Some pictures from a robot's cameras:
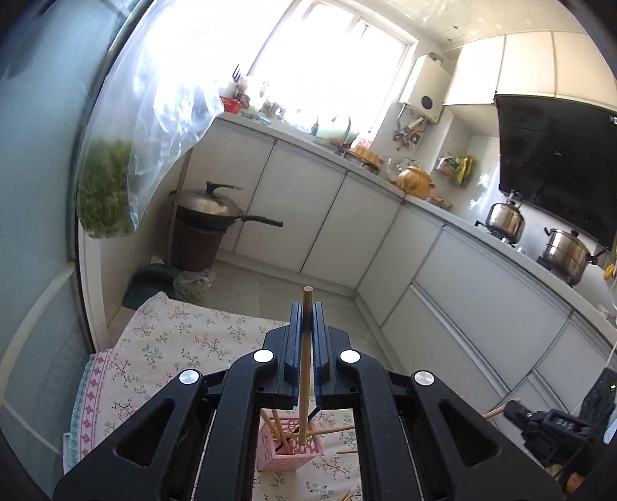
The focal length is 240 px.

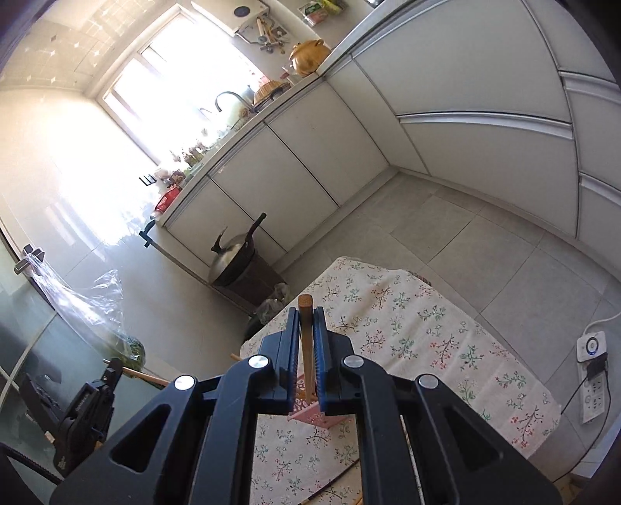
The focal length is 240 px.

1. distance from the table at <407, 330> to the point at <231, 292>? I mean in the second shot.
37.0 inches
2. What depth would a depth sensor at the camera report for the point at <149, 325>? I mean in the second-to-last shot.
16.8 inches
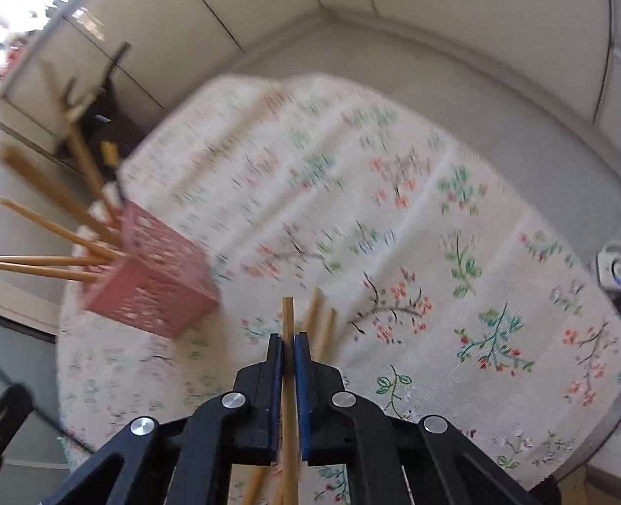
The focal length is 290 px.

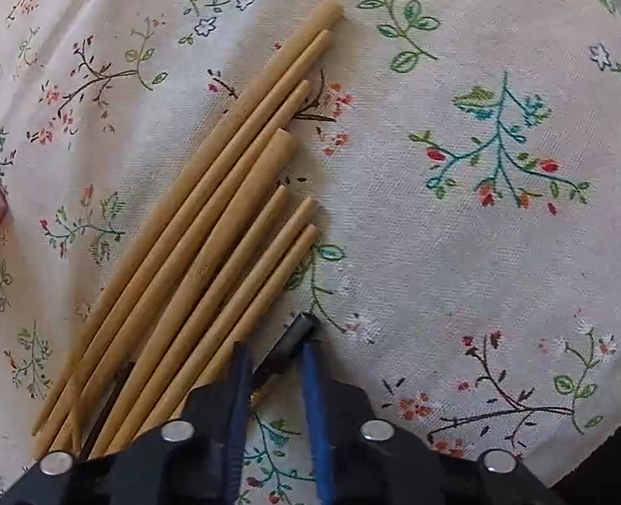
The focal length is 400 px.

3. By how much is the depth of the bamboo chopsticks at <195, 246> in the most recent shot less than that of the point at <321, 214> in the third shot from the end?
48.8 inches
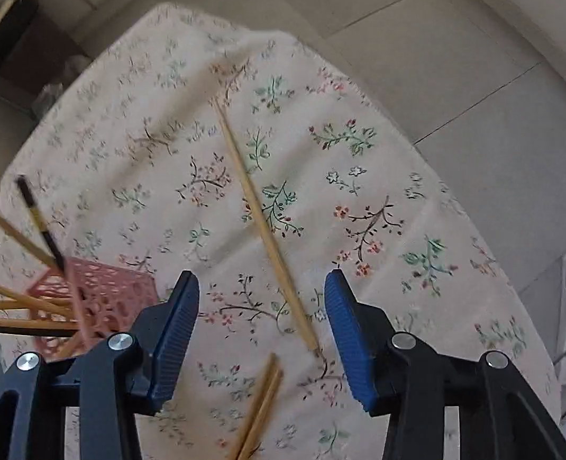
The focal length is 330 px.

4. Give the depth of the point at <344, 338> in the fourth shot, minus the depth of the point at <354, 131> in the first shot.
-56.9 inches
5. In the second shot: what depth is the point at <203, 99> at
56.5 inches
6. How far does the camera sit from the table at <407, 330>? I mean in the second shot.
15.8 inches
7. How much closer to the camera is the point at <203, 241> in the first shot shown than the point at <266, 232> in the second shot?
16.3 inches
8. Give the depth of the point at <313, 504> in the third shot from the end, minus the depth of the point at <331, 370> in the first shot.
2.6 inches
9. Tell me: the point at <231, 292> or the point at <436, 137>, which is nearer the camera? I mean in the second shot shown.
the point at <436, 137>
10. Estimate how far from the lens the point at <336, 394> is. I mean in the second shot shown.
2.7 inches
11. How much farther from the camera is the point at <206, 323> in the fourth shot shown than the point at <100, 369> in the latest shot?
2.6 inches
